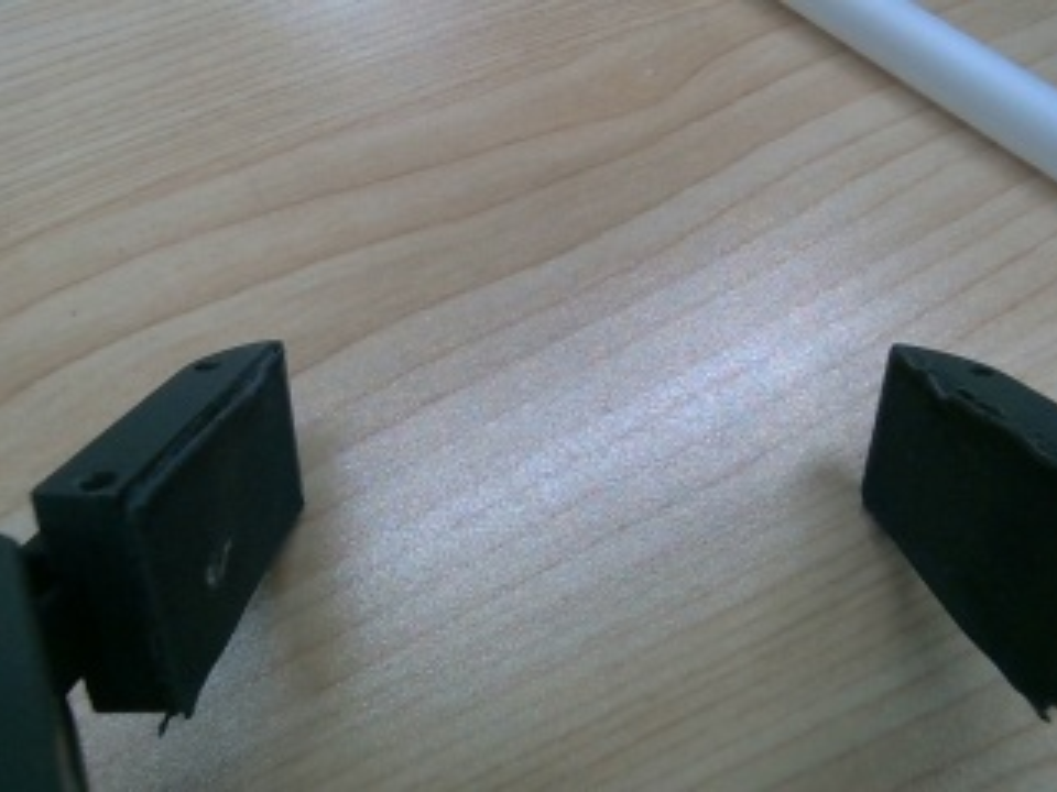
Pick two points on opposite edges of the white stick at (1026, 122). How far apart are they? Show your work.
True span: about 1.3 cm
Endpoints: (1008, 151), (1049, 87)
Span in the image = sqrt((1049 - 1008)^2 + (151 - 87)^2) = 76 px
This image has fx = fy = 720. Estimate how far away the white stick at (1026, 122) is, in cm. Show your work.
Depth = focal length * true span / span in the image = 720 * 1.3 / 76 = 12.3 cm
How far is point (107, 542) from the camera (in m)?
0.062
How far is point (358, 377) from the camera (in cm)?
11.1
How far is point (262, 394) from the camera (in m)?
0.083
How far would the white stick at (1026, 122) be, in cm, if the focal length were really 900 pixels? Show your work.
Depth = focal length * true span / span in the image = 900 * 1.3 / 76 = 15.4 cm
